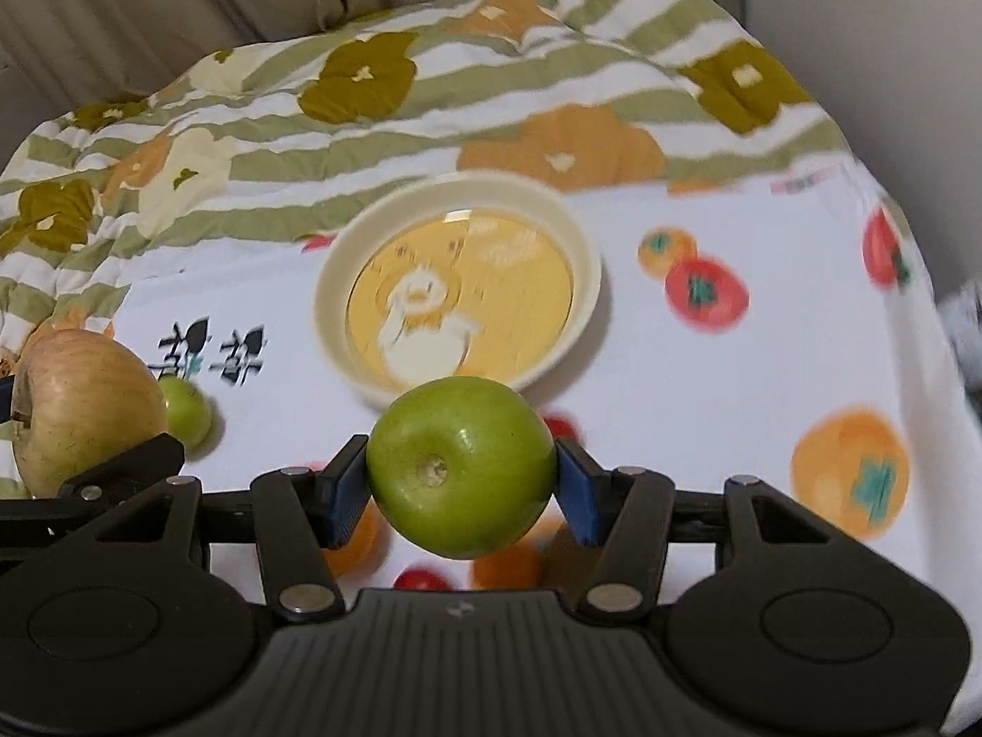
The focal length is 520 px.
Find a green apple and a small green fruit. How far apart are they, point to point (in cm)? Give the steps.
Green apple: pixel (461, 467), depth ≈ 11.4 cm
Small green fruit: pixel (188, 411), depth ≈ 32.9 cm
Difference across the image ≈ 19.3 cm
Depth difference = 32.9 - 11.4 = 21.5 cm
Total distance = √(difference across the image² + depth difference²) = √(19.3² + 21.5²) = 28.9 cm
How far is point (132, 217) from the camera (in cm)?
89.6
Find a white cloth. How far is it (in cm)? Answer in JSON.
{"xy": [731, 383], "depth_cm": 29.3}
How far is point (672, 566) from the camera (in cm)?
23.7
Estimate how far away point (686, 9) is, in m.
0.797
